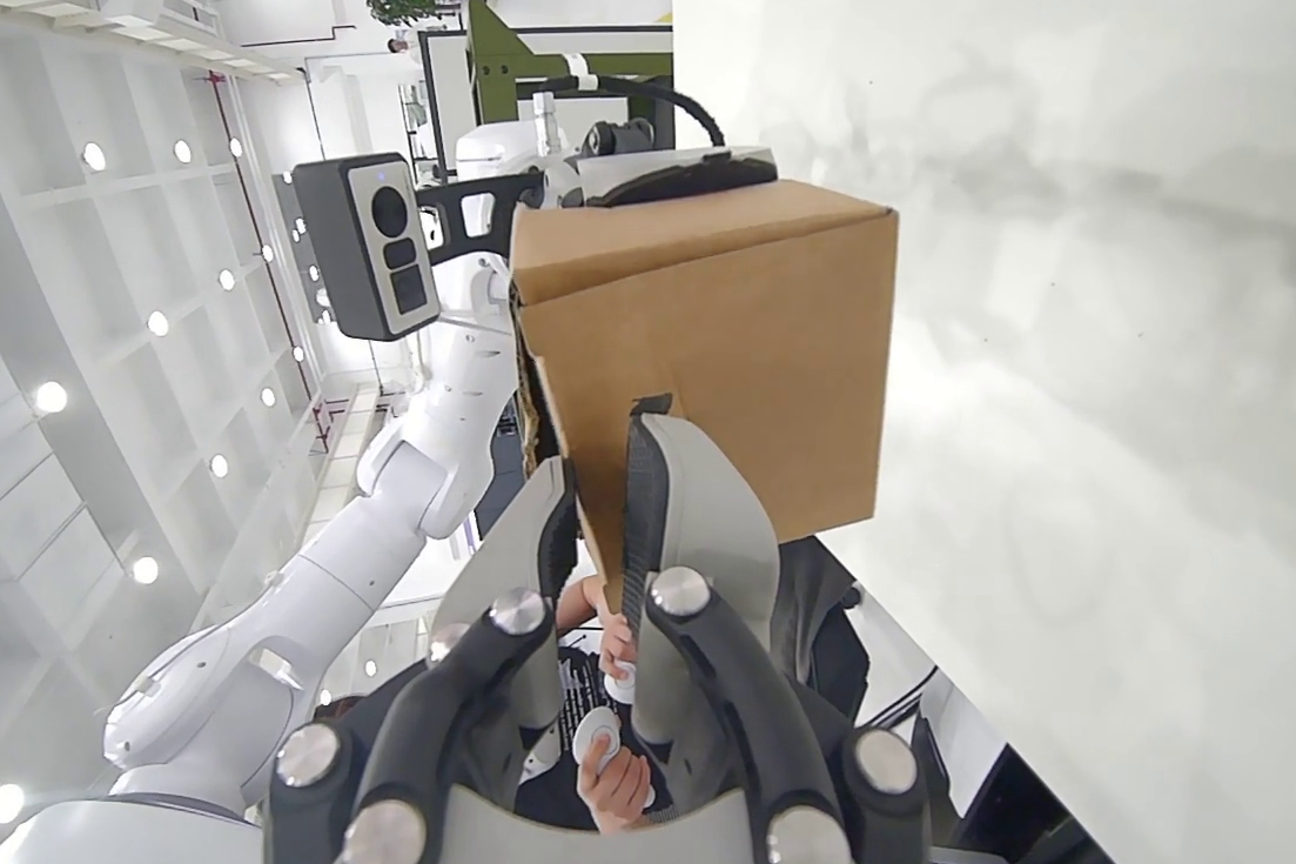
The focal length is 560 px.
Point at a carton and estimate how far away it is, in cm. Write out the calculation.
Location: (732, 354)
Edge pixels: (547, 401), (887, 360)
Apparent size = sqrt((887 - 547)**2 + (401 - 360)**2) = 342 px
Physical size ~ 8.7 cm
Depth = focal length * physical size / apparent size = 560 * 8.7 / 342 = 14.2 cm
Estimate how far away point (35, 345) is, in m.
3.836
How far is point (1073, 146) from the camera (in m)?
0.194
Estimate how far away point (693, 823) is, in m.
0.062
